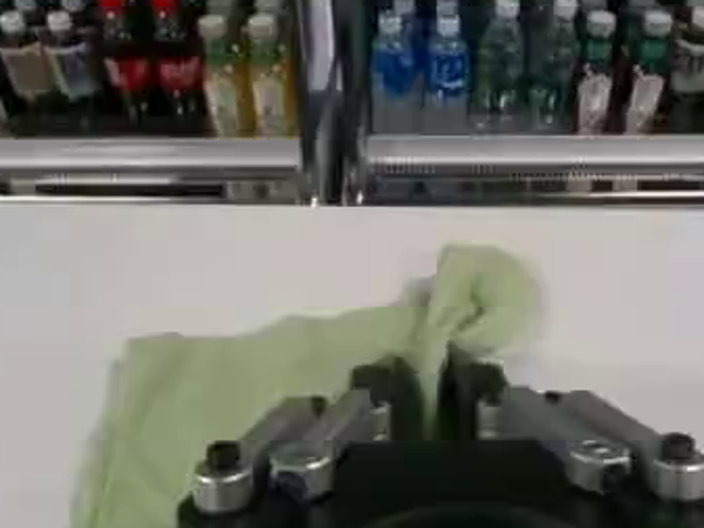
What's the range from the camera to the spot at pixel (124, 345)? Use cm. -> 23.6 centimetres
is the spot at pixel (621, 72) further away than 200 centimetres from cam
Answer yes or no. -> No
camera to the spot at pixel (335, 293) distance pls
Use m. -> 0.250 metres
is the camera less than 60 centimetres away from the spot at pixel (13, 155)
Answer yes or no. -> No
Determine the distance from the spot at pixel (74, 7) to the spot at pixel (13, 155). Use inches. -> 9.2 inches
